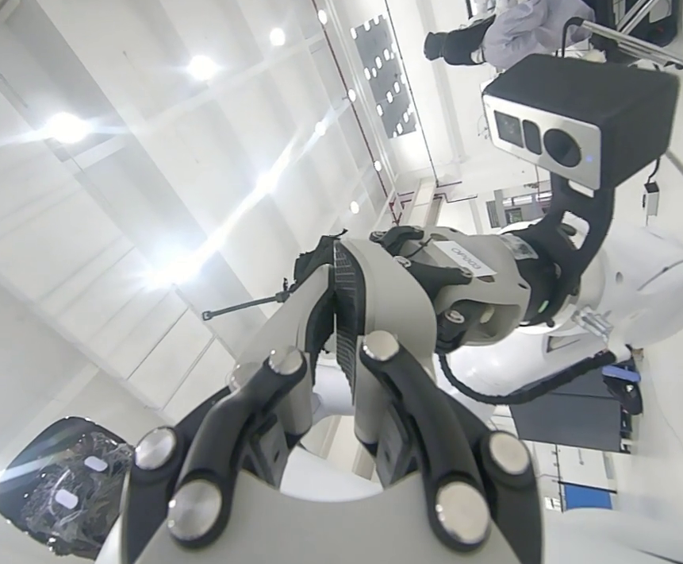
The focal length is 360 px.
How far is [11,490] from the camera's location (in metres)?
0.542

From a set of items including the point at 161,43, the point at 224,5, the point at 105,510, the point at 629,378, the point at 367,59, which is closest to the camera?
the point at 105,510

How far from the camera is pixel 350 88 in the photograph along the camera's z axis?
7.219m

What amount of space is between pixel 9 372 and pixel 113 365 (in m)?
1.103

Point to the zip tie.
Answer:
(242,303)

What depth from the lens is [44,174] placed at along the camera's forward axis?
4317 millimetres

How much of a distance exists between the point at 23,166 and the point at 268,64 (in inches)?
155.57

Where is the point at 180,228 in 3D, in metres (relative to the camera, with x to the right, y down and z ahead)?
(-2.509, -0.856, 5.391)

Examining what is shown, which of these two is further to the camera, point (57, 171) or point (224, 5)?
point (224, 5)

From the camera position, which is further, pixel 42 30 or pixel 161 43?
pixel 161 43

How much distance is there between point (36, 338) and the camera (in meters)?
4.618

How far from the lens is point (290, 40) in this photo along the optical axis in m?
6.376

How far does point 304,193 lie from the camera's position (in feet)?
22.034

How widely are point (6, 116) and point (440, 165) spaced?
22.827ft

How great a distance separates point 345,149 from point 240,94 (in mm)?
2456

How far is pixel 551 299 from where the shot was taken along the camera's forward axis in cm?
21.8

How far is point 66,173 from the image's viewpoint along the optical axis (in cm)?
445.0

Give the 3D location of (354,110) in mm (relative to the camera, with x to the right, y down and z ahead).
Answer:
(290, -3727, 7399)
